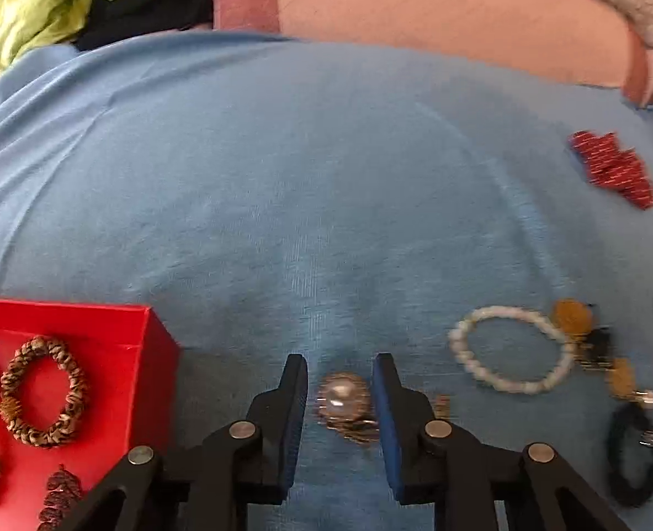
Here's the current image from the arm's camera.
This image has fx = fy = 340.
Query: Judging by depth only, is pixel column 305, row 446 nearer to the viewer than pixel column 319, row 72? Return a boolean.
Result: true
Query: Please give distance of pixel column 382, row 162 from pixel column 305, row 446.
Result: 176 millimetres
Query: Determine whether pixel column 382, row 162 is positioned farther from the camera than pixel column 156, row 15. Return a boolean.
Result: false
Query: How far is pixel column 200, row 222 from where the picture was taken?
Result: 181 millimetres
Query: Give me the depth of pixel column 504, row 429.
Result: 120 millimetres
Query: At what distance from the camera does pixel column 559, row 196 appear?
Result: 212 millimetres
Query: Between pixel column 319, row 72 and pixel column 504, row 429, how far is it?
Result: 333 millimetres
